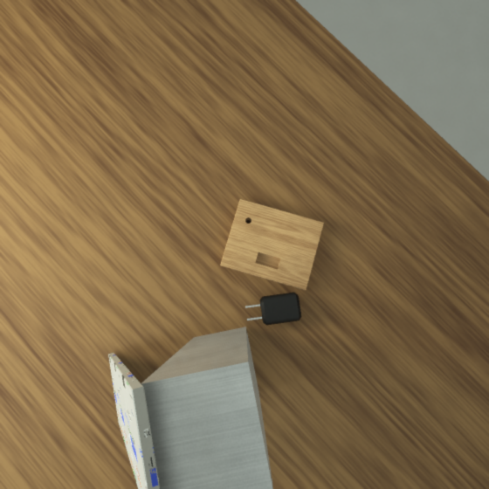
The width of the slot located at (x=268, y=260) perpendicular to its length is 12 mm.
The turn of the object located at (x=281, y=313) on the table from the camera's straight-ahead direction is 82°.
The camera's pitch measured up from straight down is 7°.
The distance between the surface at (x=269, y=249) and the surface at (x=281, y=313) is 66 mm.
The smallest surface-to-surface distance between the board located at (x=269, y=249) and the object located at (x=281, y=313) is 5 mm.
